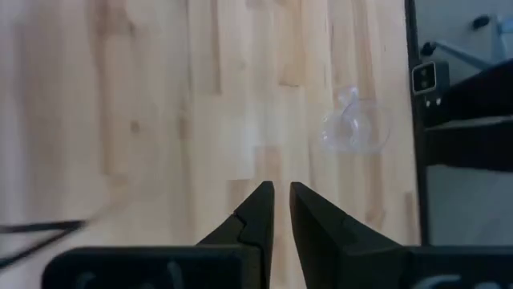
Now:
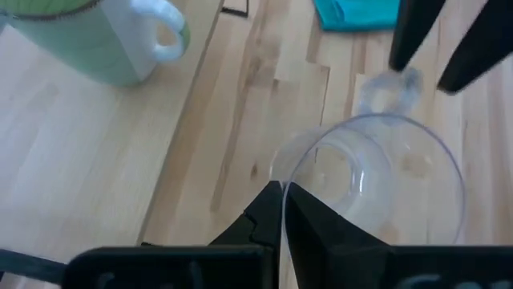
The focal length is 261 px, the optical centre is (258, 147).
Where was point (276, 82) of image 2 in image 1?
[132, 27]
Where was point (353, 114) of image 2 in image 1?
[222, 42]
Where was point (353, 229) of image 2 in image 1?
on the gripper
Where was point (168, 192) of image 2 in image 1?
[53, 170]
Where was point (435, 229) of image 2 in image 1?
[312, 134]
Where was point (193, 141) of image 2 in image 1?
[61, 113]
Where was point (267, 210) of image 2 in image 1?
on the gripper
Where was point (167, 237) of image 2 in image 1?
[69, 210]
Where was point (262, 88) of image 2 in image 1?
[119, 36]
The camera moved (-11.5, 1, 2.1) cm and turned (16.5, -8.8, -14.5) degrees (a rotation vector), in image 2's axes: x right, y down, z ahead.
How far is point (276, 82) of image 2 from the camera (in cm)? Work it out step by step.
In image 1: (132, 27)
Lens distortion: small
Corrected for the turn = (132, 27) rotated by (-16.5, 8.8, 14.5) degrees = (207, 94)
Parallax in x = 207 - 276 = -69 px
Pixels from centre = 207 - 258 = -51 px
Depth = (focal length · move right - pixels from centre · move ahead) / parallax = (261 · (-11.5) - (-51) · 2.1) / (-69) = (-3001.5 - (-107.1)) / (-69) = -2894.4 / (-69) = 41.9 cm
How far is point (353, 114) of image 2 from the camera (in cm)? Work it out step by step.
In image 1: (222, 42)
Lens distortion: small
Corrected for the turn = (222, 42) rotated by (-16.5, 8.8, 14.5) degrees = (280, 122)
Parallax in x = 280 - 353 = -73 px
Pixels from centre = 280 - 258 = 22 px
Depth = (focal length · move right - pixels from centre · move ahead) / parallax = (261 · (-11.5) - 22 · 2.1) / (-73) = (-3001.5 - 46.2) / (-73) = -3047.7 / (-73) = 41.7 cm
